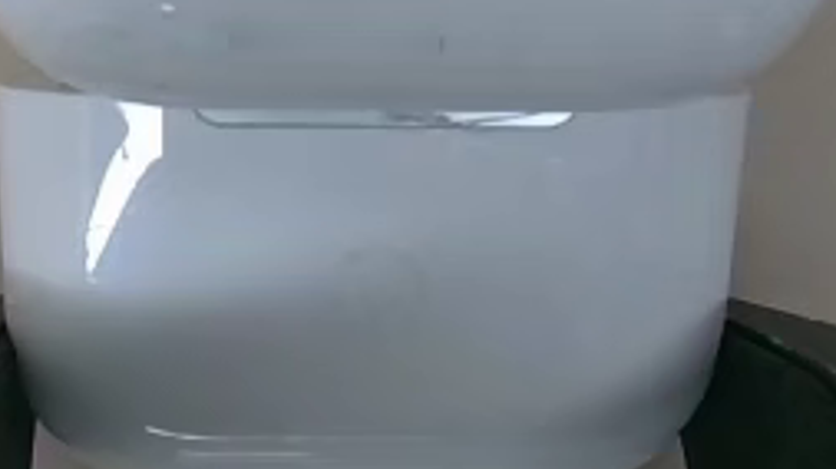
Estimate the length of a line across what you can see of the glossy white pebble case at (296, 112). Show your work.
Real span ≈ 4.7 cm
Edges: (1, 112), (745, 112)
Apparent span = 745 - 1 = 744 px
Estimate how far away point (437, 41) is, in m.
0.071
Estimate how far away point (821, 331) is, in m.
0.085
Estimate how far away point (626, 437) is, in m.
0.086
